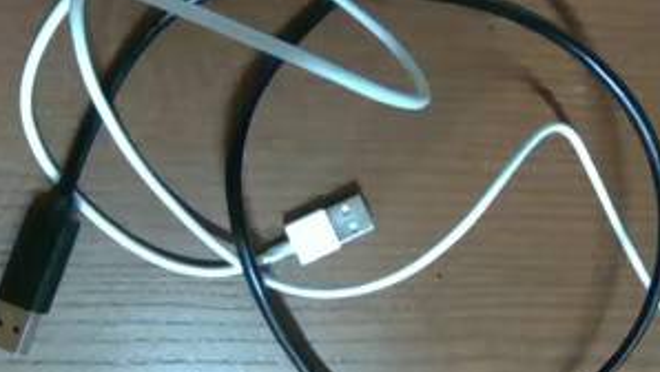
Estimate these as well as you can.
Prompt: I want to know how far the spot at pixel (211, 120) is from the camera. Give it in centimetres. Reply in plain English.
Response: Approximately 21.8 cm.

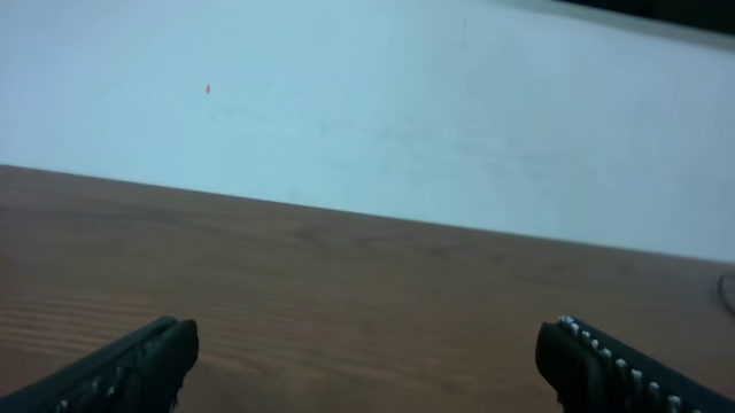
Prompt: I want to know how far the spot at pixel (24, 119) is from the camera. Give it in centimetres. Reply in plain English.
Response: Approximately 55.1 cm.

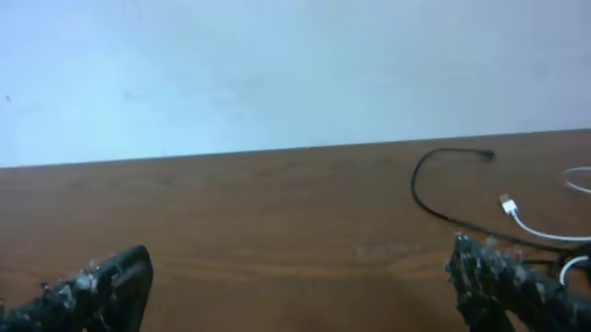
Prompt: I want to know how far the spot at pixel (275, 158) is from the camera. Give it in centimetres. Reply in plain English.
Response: Approximately 60.8 cm.

